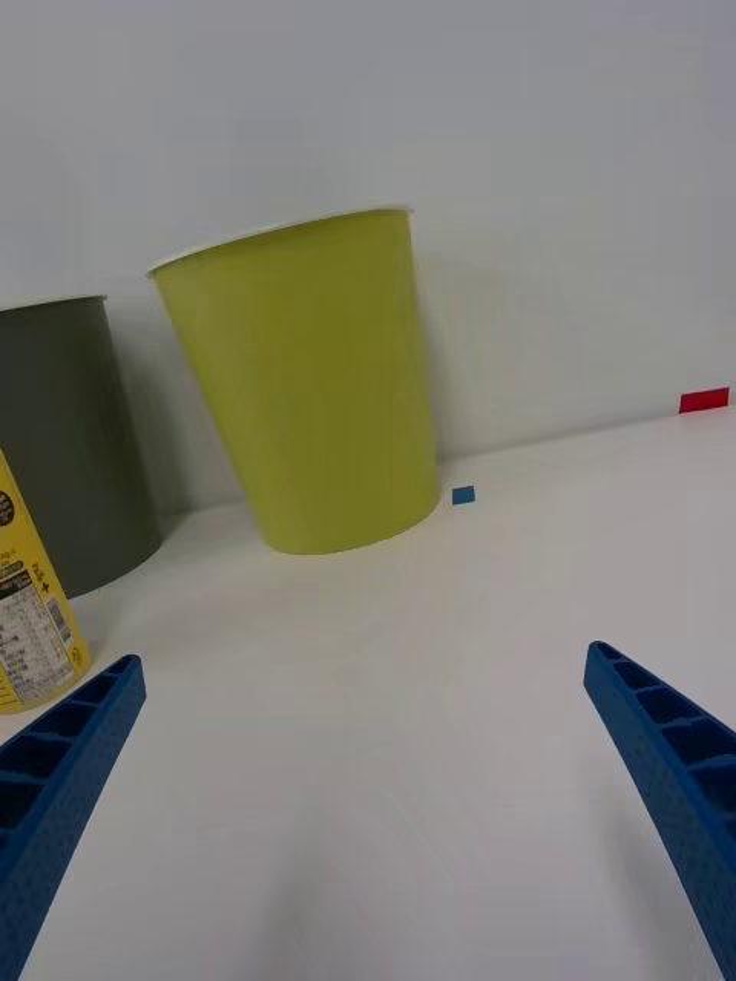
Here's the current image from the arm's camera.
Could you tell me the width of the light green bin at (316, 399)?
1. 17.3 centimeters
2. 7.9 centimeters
1
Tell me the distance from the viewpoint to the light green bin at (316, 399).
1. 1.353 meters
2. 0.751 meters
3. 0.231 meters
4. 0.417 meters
4
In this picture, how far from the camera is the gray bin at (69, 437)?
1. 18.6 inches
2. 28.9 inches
1
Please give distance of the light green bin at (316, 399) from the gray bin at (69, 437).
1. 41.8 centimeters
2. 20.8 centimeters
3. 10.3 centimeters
2
